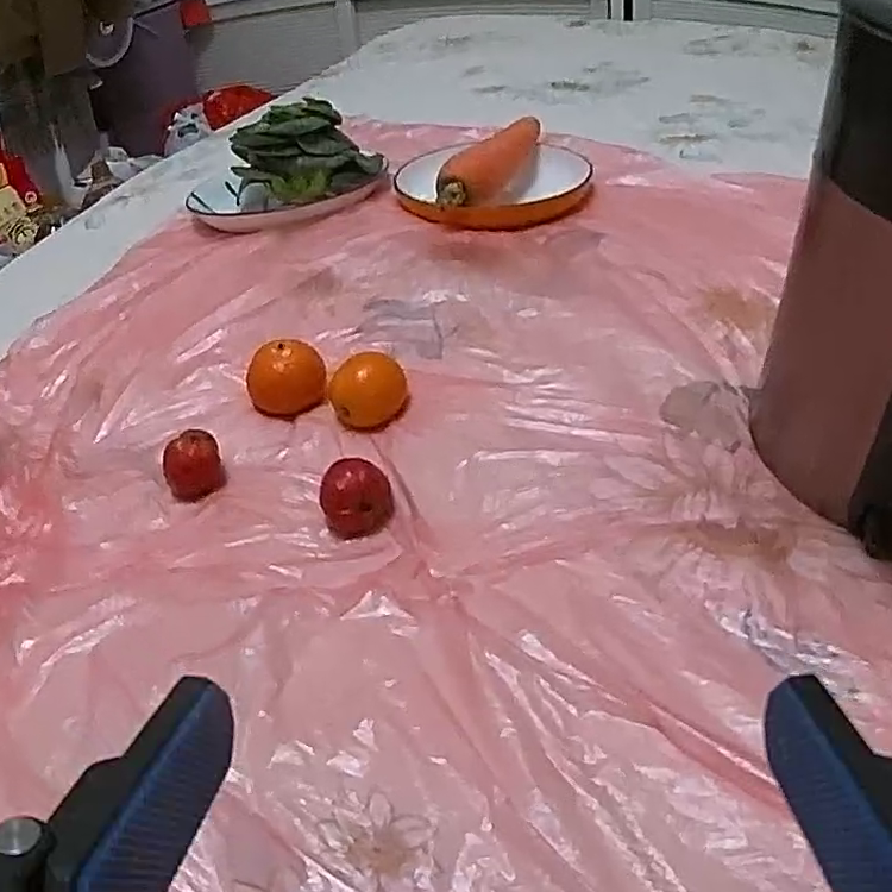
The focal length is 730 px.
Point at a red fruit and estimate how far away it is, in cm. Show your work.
Position in the image: (356, 495)
Edge pixels: (341, 459), (371, 533)
Span in pixels = sqrt((371 - 341)**2 + (533 - 459)**2) = 80 px
True span ~ 3.6 cm
Depth = focal length * true span / span in pixels = 730 * 3.6 / 80 = 32.9 cm
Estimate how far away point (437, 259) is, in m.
0.503
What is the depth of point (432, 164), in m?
0.631
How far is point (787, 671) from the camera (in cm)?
24.9
